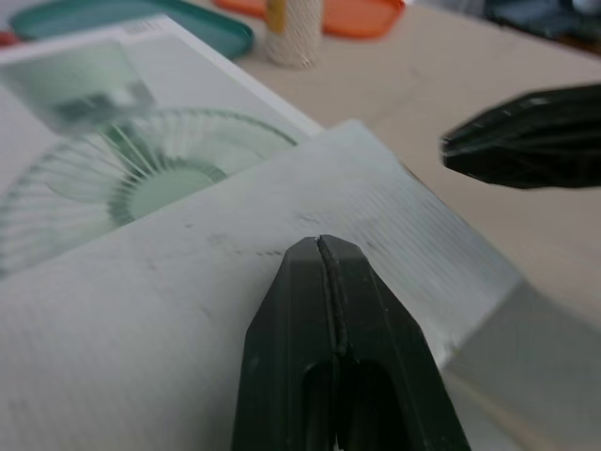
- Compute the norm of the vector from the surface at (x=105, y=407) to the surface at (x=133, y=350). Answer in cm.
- 1.3cm
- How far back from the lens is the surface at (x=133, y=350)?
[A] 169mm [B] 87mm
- [B]
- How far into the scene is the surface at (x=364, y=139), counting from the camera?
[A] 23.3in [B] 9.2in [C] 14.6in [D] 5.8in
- [D]
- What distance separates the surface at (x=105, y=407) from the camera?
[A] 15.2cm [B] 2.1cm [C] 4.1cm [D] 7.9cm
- [D]
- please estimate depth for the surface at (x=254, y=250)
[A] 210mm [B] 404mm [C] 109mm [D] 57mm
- [C]
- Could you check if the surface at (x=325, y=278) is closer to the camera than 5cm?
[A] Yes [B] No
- [B]
